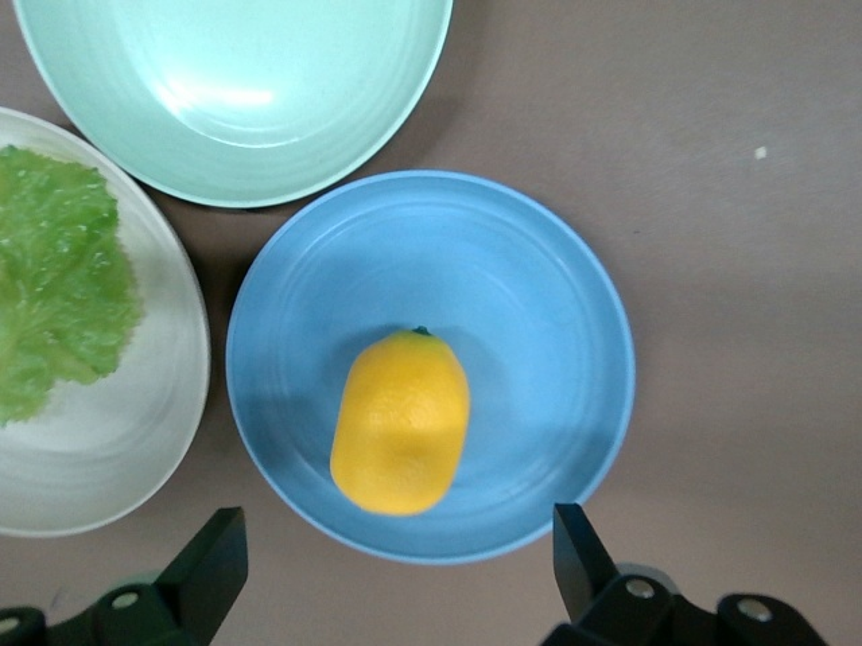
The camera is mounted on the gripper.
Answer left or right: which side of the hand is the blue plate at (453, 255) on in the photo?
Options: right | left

right

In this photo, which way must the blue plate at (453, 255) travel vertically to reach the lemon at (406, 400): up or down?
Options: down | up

down

